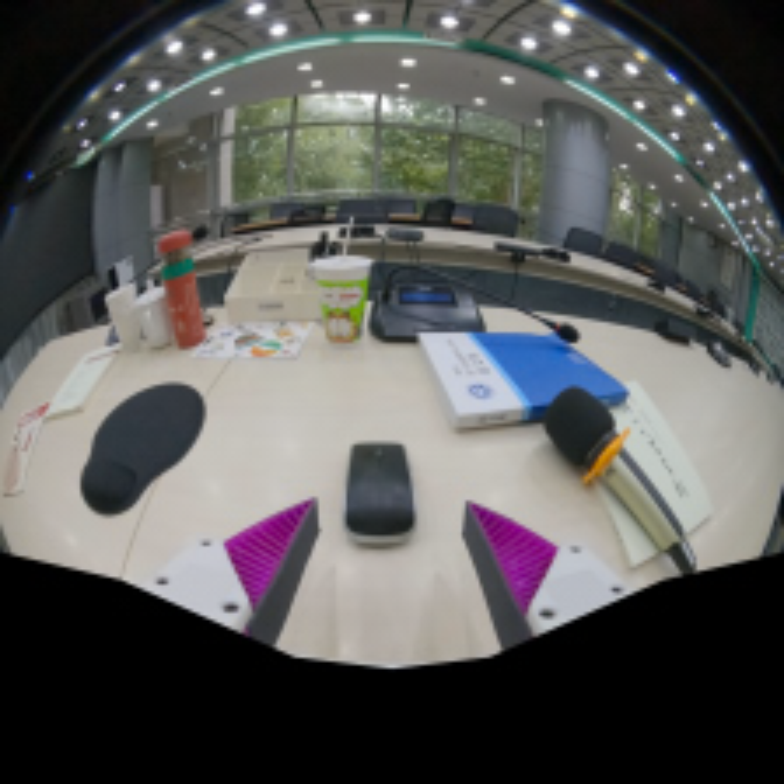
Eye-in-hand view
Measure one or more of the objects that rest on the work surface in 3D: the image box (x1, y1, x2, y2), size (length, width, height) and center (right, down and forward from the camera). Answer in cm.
black computer mouse: [346, 441, 416, 546]; [9.5, 5.2, 2.9]; [-1.2, 8.7, 25.3] cm

